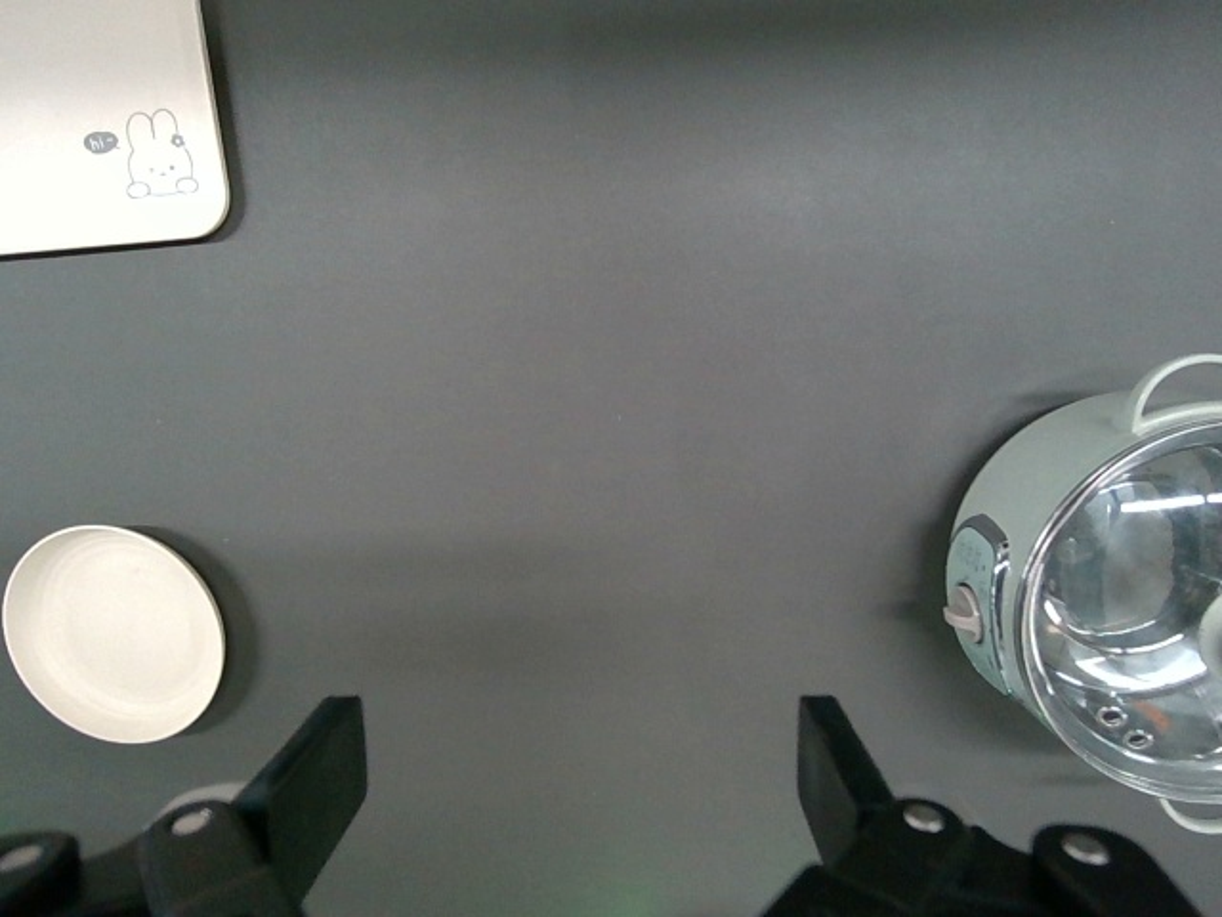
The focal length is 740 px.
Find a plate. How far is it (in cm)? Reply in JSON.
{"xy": [111, 621], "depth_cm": 65.2}
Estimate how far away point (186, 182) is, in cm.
57.2
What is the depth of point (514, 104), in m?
0.54
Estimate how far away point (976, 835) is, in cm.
10.2
